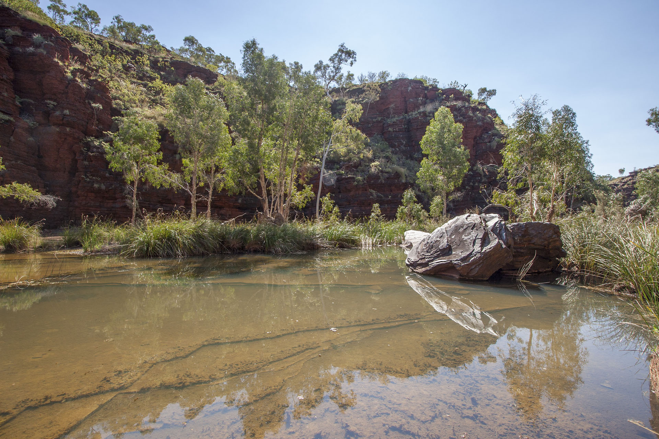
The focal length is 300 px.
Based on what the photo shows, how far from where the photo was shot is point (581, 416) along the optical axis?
1.75 meters

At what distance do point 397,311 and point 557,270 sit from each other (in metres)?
5.67

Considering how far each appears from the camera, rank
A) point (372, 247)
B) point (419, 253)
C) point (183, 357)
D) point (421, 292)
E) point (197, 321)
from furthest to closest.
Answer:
point (372, 247) > point (419, 253) > point (421, 292) > point (197, 321) > point (183, 357)

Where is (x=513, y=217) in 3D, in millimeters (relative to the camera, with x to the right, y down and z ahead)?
(7761, -94, 12797)

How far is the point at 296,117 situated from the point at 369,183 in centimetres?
1540

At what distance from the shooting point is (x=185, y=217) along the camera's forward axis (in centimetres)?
1284

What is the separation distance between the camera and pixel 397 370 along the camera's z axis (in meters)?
2.27

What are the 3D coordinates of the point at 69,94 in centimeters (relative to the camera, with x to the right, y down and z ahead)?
(-1686, -815, 1972)

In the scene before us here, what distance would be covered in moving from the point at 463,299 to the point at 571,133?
8670 mm

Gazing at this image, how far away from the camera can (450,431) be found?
1.61 metres

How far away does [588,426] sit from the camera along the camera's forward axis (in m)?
1.66

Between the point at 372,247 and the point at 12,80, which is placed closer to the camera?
the point at 372,247

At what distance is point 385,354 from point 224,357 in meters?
1.31

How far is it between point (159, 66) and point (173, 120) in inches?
1031

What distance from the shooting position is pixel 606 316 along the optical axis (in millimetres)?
3766

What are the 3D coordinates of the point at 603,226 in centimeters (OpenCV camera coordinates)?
(602, 15, 668)

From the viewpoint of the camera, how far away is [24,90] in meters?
18.8

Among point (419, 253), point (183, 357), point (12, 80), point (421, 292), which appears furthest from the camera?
point (12, 80)

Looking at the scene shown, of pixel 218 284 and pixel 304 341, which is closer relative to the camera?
pixel 304 341

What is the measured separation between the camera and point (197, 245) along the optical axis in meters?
9.84

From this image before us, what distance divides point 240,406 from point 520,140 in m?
11.2

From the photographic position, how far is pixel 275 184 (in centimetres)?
1962

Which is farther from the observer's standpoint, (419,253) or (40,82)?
(40,82)
